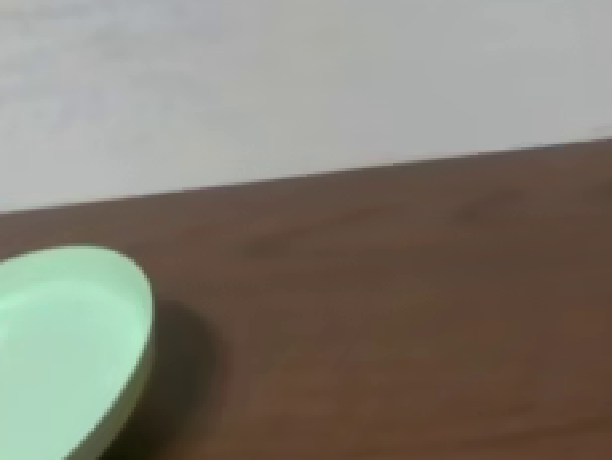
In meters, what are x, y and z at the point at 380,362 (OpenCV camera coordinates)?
(0.037, 0.064, 0.413)

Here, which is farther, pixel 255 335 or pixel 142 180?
pixel 142 180

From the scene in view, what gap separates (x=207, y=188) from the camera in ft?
2.105

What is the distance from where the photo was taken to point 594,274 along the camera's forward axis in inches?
17.47

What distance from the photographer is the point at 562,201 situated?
520 millimetres

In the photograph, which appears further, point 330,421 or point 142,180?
point 142,180

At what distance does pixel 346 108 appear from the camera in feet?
1.972

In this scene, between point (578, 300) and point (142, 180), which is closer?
point (578, 300)

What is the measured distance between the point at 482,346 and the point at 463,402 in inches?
1.66

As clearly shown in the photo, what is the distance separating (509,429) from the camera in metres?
0.353

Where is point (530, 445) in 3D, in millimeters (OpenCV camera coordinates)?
(92, 88, 342)

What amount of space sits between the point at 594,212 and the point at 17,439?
0.335 meters

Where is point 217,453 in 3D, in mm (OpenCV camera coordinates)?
(-38, 97, 377)

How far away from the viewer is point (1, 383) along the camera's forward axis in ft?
1.367

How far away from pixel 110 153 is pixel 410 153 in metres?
0.213

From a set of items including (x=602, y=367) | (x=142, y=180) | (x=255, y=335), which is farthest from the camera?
(x=142, y=180)

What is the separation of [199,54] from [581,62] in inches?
10.00

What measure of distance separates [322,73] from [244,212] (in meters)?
0.107

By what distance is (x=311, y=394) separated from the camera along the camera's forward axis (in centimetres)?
40.0

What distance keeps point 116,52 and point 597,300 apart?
36.0 cm

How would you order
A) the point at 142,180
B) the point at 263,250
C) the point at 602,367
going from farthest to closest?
the point at 142,180
the point at 263,250
the point at 602,367

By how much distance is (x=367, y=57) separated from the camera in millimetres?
582

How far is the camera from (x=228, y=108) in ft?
2.006
